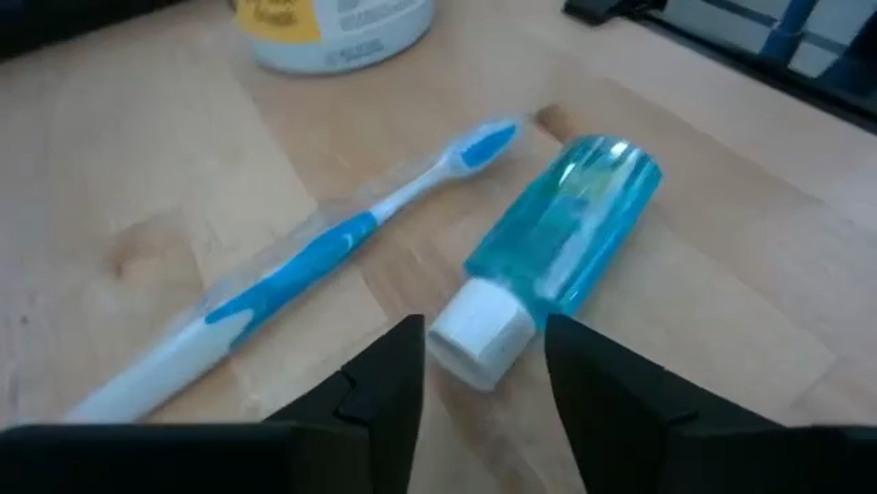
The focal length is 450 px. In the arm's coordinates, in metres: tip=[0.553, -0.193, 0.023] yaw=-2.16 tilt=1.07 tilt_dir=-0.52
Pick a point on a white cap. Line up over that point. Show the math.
White cap: at (483, 330)
Where the gripper would land: (482, 328)
Gap right in the picture ≈ 0.000 m
Gap up in the picture ≈ -0.001 m
Picture right, in the arm's axes = (cos(yaw), sin(yaw)) = (cos(-2.16), sin(-2.16)) = (-0.556, -0.831)
Picture up, in the arm's axes = (-sin(yaw), cos(yaw)) = (0.831, -0.556)
Move = gap right * picture right + gap up * picture up = 0.000 * (-0.556, -0.831) + (-0.001) * (0.831, -0.556) = (-0.001, 0.001) m
Goal = tip + move = (0.553, -0.193) + (-0.001, 0.001) = (0.552, -0.192) m
Distance to move = sqrt((-0.001)^2 + 0.001^2) = 0.001 m
Already lined up (within 0.02 m)? 0.001 < 0.02, so yes
